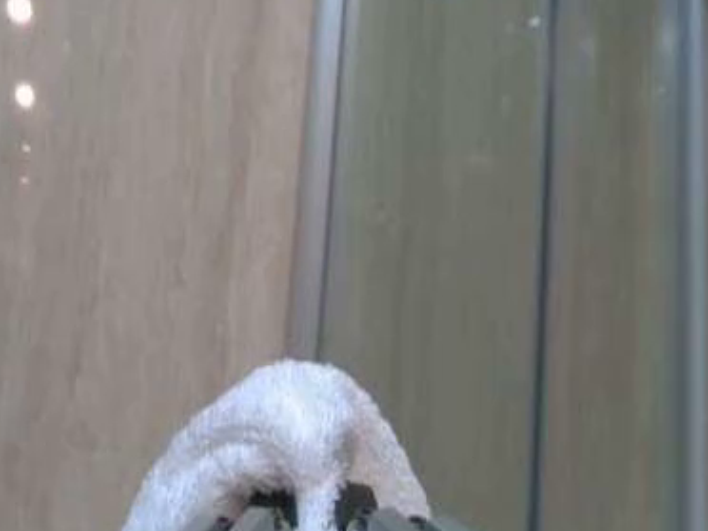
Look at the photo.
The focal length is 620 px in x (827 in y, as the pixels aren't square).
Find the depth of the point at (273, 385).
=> Looks like 20.1 cm.
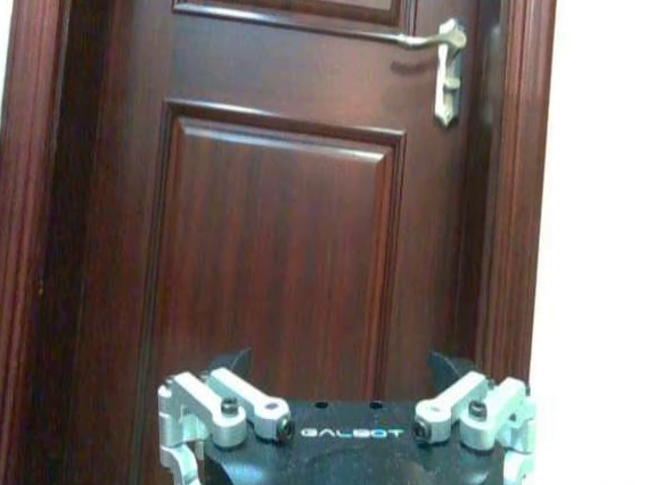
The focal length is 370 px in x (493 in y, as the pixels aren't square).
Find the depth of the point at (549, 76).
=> Looks like 54.5 cm.
